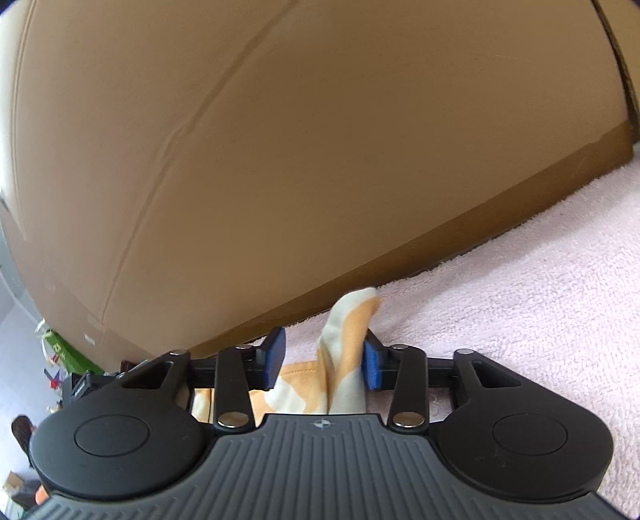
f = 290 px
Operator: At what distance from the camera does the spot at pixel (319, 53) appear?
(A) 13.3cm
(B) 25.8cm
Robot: (A)
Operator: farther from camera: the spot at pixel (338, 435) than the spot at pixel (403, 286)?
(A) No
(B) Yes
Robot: (A)
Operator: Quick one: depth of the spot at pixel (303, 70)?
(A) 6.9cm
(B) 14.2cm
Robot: (B)
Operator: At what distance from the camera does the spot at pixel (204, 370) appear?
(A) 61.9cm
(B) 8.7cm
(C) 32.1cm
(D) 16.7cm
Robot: (B)
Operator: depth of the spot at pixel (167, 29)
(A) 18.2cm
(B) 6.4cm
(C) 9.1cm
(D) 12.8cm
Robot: (D)
